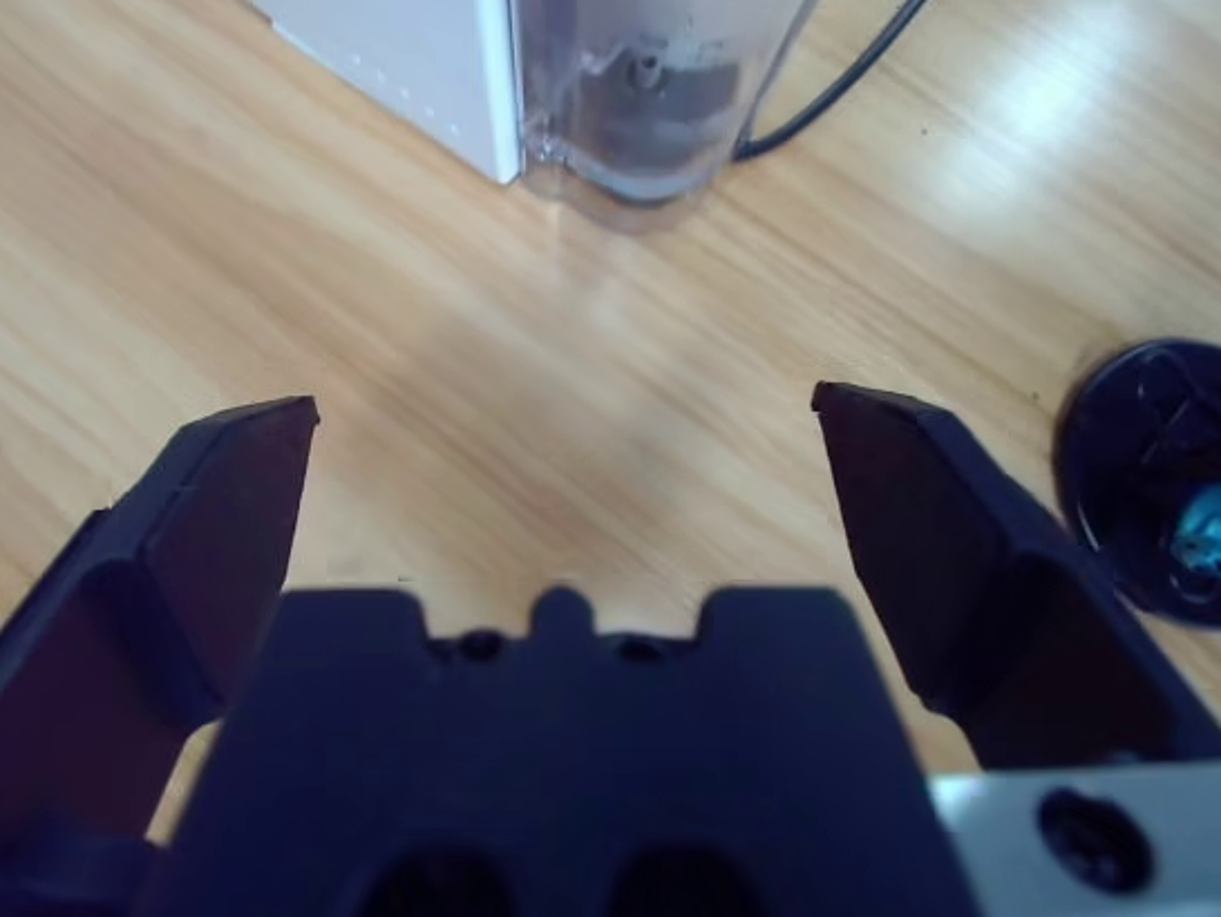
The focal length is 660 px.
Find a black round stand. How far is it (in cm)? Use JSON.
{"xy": [1159, 426], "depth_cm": 24.3}
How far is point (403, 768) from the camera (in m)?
0.045
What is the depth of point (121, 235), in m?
0.261
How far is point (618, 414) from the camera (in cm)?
25.1
